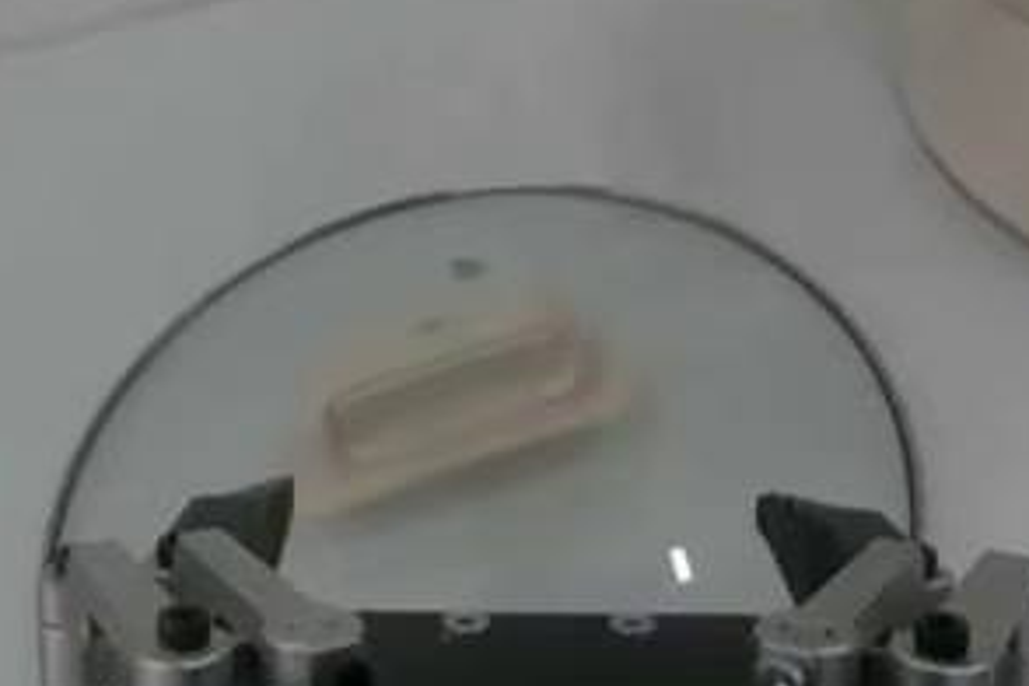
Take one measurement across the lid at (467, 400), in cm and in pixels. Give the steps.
Real span ≈ 27.4 cm
Opposite edges: (110, 400), (890, 400)
Span in pixels = 890 - 110 = 780 px
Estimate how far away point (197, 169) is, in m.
0.539
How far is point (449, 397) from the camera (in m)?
0.355
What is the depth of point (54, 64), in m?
0.641
